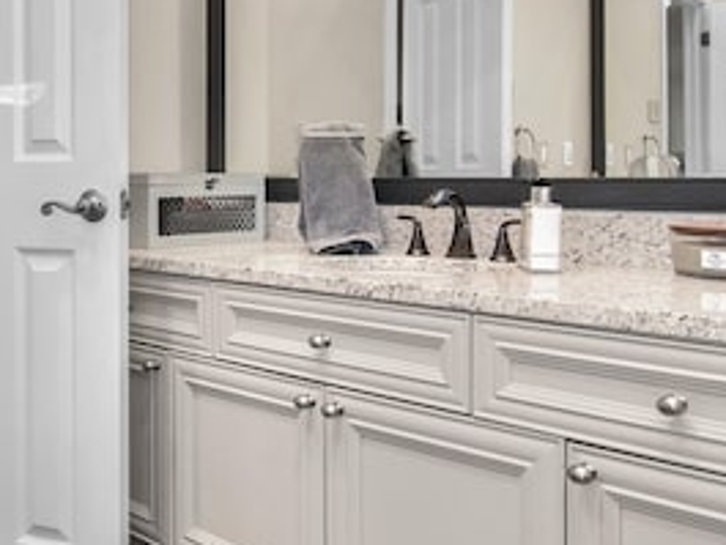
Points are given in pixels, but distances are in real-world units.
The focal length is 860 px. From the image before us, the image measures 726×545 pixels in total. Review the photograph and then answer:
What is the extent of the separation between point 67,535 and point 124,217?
2.38 ft

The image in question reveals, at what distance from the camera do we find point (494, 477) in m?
1.57

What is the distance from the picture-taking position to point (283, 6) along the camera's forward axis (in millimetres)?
2583

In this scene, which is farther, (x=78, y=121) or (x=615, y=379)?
(x=78, y=121)

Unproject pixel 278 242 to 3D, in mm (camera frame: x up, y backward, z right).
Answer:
(92, -2526, -257)

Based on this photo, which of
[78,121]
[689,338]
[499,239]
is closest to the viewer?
[689,338]

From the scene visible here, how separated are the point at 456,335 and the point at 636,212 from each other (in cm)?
63

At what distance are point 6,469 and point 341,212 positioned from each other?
3.33 feet

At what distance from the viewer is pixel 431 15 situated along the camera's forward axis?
2.29 m

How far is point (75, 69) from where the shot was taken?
1.77 meters

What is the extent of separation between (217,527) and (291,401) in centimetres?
40

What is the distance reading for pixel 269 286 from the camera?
184 cm

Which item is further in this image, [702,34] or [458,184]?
[458,184]

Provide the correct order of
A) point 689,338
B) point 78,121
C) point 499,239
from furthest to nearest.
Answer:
point 499,239
point 78,121
point 689,338

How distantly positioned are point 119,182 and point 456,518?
931 millimetres

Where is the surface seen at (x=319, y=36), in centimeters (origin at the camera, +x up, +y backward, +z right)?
(71, -252, -13)

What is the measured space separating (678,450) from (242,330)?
901 millimetres

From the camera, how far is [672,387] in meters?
1.37

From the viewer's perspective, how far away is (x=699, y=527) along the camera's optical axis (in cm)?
137

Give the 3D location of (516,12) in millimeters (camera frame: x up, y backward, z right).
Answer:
(633, -2110, 361)

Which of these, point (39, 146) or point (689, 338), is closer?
point (689, 338)

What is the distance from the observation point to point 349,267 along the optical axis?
6.38 ft

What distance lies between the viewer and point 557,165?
2.09 meters
